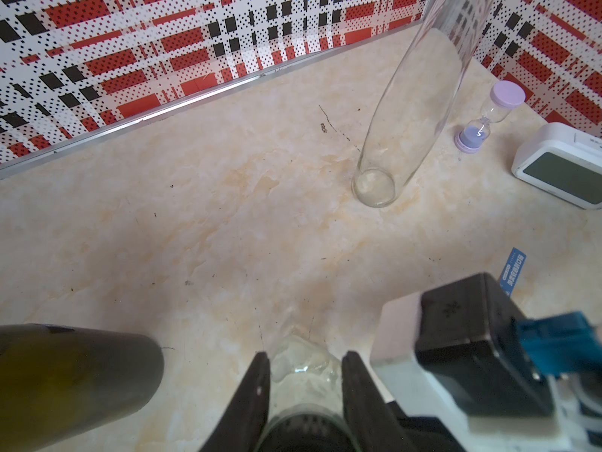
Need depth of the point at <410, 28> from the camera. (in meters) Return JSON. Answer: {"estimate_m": 0.560}
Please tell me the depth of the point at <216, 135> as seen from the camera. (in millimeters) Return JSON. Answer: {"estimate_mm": 432}
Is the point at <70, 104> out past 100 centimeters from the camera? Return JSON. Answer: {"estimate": false}
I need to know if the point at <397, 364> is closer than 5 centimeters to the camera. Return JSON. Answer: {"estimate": false}
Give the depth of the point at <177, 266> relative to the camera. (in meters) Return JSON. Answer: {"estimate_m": 0.344}
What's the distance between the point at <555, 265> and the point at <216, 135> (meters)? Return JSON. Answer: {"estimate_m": 0.549}
